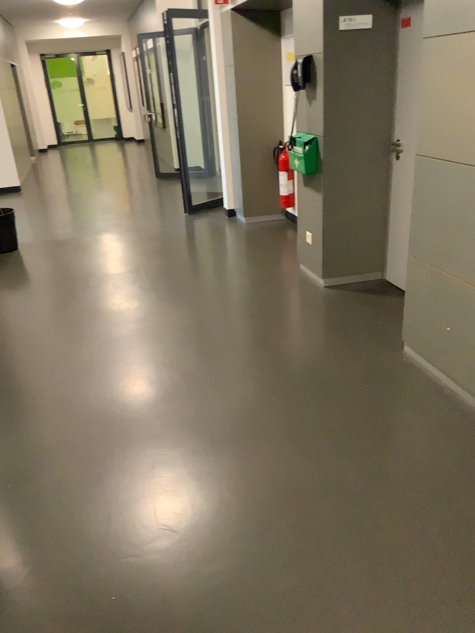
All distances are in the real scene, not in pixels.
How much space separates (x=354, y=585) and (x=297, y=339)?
5.63 ft

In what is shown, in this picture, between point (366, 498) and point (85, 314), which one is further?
point (85, 314)

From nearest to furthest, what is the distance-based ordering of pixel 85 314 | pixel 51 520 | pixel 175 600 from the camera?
pixel 175 600 < pixel 51 520 < pixel 85 314

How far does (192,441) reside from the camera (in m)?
2.39

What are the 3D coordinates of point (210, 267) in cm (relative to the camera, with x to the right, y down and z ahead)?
(-23, -42, 454)

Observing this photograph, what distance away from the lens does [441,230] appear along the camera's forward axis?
243cm

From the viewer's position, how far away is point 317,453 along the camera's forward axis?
2.26 metres

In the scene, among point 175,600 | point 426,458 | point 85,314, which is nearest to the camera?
point 175,600

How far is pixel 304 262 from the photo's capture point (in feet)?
13.6

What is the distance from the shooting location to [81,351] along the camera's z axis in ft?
10.7

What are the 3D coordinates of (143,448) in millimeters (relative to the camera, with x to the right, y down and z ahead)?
(-422, 592, 2364)

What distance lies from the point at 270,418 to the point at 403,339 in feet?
3.02

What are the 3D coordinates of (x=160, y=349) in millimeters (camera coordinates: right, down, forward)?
(-472, 201, 3231)

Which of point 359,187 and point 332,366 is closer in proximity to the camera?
point 332,366

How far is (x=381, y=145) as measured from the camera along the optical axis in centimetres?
360

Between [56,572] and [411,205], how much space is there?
2.20 m

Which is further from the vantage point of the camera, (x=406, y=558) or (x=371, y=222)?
(x=371, y=222)

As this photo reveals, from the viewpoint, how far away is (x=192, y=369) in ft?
9.78

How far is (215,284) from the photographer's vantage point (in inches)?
164

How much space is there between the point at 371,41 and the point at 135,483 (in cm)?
299

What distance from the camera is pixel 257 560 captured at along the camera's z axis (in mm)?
1776

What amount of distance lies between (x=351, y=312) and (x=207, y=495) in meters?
1.87

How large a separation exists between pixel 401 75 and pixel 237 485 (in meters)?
2.71
